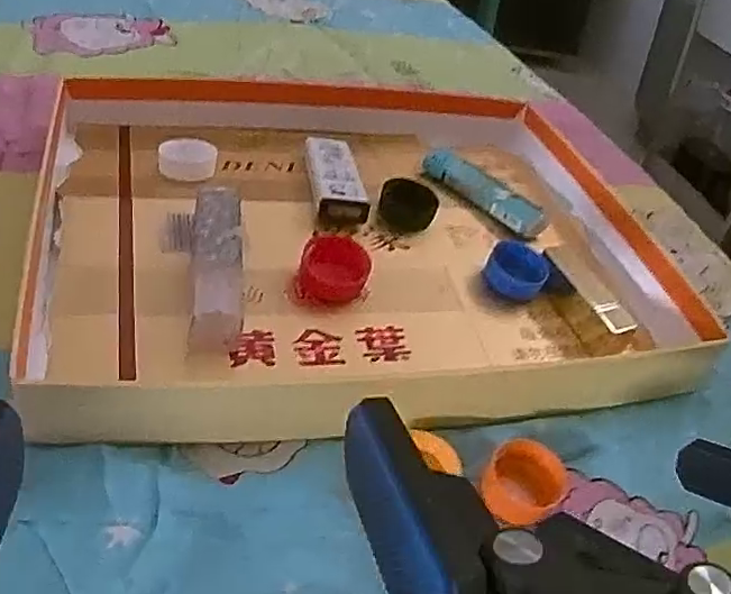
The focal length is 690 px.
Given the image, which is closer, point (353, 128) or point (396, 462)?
point (396, 462)

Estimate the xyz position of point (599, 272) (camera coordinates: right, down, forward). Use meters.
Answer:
(0.129, -0.011, 0.363)

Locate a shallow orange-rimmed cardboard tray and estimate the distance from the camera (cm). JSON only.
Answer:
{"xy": [291, 405], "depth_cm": 22.2}

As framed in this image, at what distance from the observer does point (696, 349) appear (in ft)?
0.924

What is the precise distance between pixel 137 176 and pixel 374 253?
126mm

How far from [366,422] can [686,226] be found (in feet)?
1.313

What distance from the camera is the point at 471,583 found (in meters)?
0.080

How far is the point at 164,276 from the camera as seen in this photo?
0.280 m

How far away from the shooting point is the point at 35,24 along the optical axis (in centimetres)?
48.9

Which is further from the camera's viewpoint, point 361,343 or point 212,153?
point 212,153

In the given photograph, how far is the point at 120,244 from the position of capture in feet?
0.940

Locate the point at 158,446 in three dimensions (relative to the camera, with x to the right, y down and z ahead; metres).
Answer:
(-0.067, 0.051, 0.219)

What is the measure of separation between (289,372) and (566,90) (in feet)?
7.078

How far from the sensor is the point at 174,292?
27.6 centimetres

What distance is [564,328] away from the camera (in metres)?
0.322

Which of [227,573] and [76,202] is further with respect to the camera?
[76,202]

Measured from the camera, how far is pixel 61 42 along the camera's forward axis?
467mm

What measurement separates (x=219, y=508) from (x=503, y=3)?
7.361 ft
